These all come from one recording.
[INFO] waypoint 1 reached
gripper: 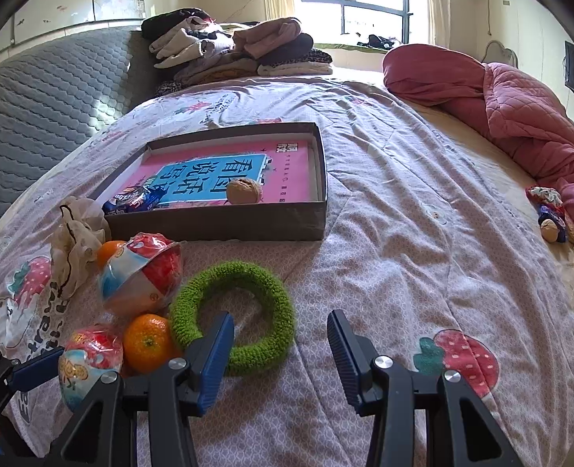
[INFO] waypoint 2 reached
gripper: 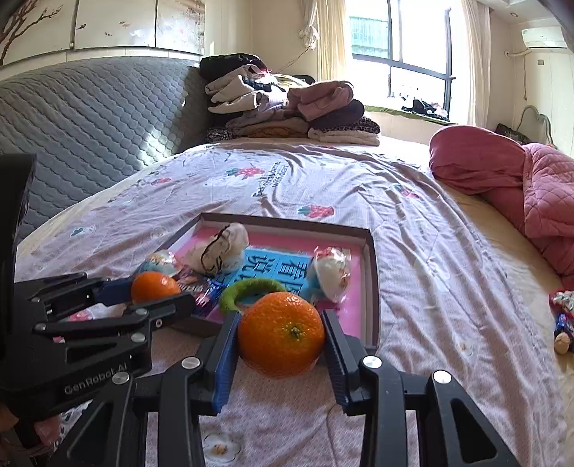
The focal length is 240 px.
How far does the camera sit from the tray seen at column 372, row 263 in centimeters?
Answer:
The camera is separated from the tray seen at column 372, row 263 by 30.8 cm.
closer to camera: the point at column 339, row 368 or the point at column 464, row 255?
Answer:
Measured from the camera, the closer of the point at column 339, row 368 and the point at column 464, row 255 is the point at column 339, row 368.
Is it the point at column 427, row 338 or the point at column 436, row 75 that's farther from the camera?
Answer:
As for the point at column 427, row 338 and the point at column 436, row 75, the farther away is the point at column 436, row 75.
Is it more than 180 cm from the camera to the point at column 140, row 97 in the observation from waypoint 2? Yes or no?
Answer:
no
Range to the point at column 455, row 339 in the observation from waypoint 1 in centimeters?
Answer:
The depth of the point at column 455, row 339 in the observation from waypoint 1 is 12.4 cm.
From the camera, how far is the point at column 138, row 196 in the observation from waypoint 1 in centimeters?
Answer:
Seen from the camera, the point at column 138, row 196 in the observation from waypoint 1 lies at a depth of 22.6 cm.
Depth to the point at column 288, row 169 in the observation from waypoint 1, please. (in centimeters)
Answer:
The camera depth at the point at column 288, row 169 in the observation from waypoint 1 is 28.7 cm.
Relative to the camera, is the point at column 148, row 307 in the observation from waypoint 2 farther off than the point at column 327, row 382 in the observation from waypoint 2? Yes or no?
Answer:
no
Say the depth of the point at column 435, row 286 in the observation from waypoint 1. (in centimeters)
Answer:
The distance from the camera to the point at column 435, row 286 in the observation from waypoint 1 is 15.6 cm.
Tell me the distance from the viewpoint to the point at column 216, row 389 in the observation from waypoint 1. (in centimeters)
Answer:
Looking through the camera, the point at column 216, row 389 in the observation from waypoint 1 is about 7.5 cm away.
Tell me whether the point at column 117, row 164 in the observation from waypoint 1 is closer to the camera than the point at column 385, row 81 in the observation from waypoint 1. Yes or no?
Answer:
yes
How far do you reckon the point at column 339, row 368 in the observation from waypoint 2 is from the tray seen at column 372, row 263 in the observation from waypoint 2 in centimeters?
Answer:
Measured in 3D, the distance from the point at column 339, row 368 in the observation from waypoint 2 to the tray seen at column 372, row 263 in the observation from waypoint 2 is 25.2 cm.
